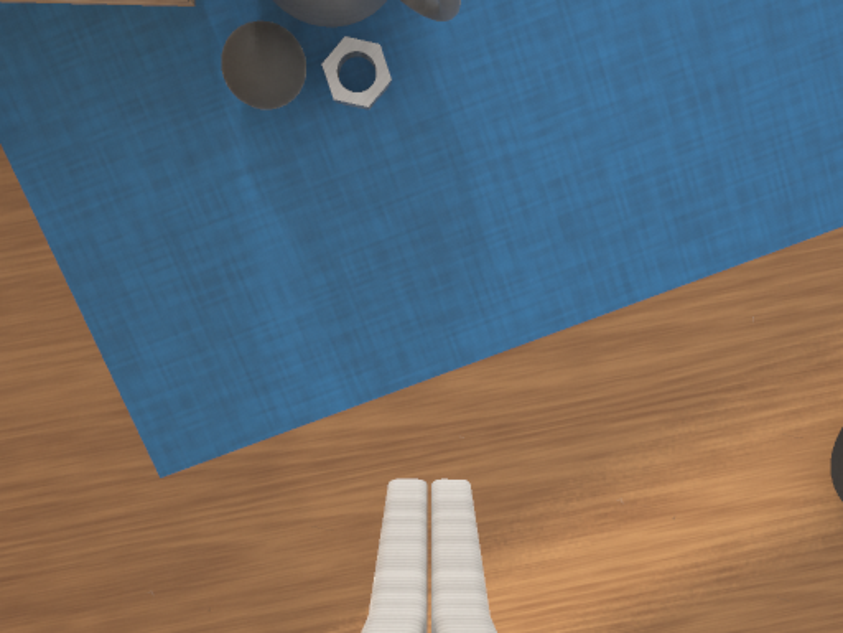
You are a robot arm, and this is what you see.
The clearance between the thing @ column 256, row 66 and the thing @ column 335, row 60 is 8 millimetres.
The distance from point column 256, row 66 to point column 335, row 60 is 45 millimetres.
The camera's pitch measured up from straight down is 11 deg.
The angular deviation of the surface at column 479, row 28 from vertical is 90 deg.
